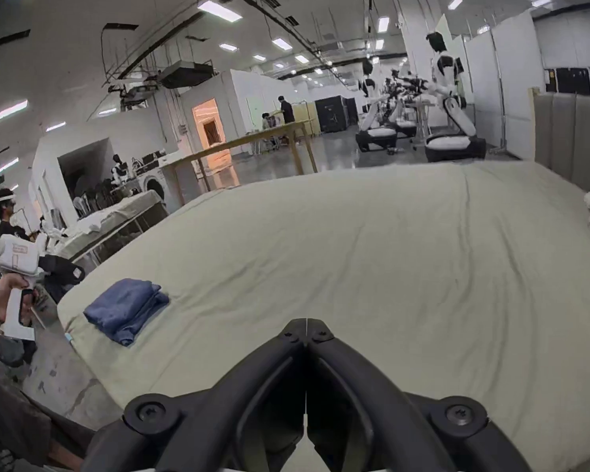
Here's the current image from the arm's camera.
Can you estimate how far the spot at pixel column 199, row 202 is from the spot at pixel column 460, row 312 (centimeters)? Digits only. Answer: 132.0
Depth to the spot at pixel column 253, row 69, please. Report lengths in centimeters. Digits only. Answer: 664.6
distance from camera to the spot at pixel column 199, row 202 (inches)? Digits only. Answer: 49.3
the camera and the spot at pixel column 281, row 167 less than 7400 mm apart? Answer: yep
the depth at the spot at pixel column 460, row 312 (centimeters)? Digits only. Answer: 25.8
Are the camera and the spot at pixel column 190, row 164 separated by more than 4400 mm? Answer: nope
